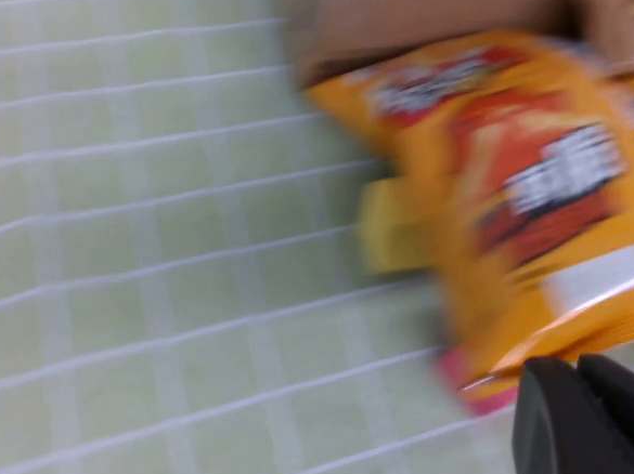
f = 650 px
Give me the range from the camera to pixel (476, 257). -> 258 millimetres
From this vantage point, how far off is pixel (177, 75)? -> 416 millimetres
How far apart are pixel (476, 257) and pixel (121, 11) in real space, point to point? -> 305 millimetres
